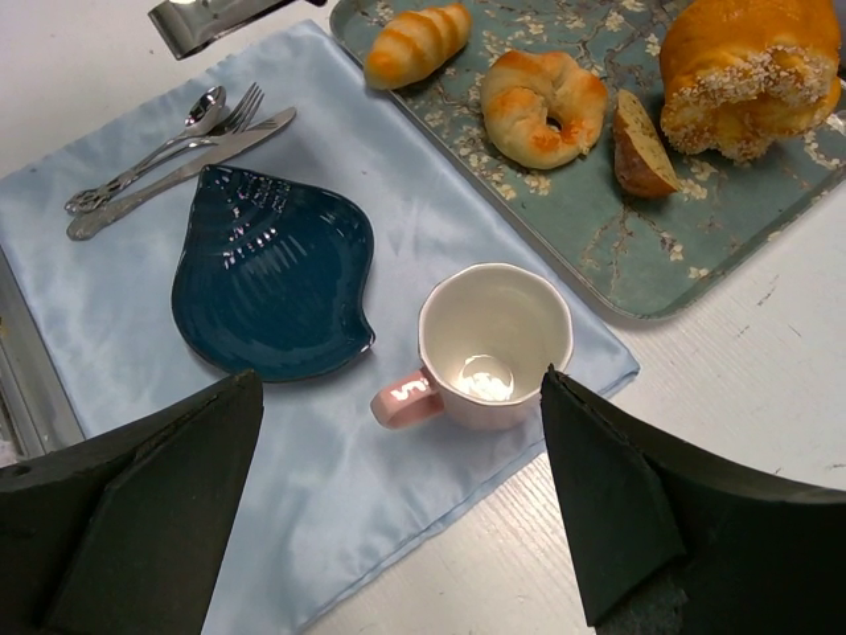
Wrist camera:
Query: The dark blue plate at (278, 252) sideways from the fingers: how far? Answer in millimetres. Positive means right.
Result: -111
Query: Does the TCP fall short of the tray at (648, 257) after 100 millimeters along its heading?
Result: yep
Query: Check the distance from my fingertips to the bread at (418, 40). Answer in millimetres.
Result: 404
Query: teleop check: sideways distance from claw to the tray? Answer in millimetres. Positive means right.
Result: 183
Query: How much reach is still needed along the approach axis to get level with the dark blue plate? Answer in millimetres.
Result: 222
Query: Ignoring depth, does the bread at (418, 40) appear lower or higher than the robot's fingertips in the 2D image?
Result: higher
